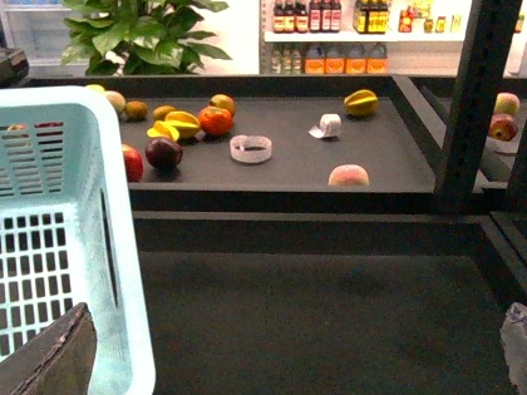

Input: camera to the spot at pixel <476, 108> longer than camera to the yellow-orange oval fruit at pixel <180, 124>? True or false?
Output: false
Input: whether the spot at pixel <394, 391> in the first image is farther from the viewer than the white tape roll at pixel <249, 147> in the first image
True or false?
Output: false
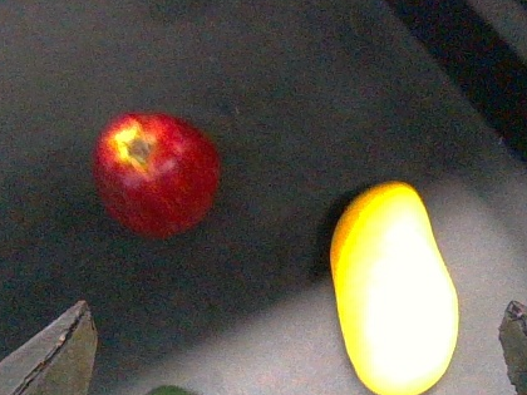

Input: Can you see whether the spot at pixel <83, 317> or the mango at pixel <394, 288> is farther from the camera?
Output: the mango at pixel <394, 288>
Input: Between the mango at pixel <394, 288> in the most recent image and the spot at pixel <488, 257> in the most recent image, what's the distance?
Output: 84 mm
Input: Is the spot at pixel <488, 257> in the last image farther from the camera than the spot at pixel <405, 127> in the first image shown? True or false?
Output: false
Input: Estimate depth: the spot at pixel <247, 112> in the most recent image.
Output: 364 mm
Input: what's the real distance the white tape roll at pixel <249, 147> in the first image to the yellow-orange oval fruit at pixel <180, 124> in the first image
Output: 192 mm
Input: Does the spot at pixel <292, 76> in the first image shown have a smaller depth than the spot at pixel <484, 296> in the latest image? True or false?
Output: false
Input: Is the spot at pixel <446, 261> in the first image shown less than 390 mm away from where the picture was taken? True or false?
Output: false
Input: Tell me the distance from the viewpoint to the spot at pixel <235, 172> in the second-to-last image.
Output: 1121 mm
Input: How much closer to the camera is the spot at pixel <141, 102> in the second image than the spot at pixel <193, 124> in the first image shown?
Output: 894 mm
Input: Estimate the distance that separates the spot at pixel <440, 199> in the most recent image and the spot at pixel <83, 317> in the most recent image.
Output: 279 mm
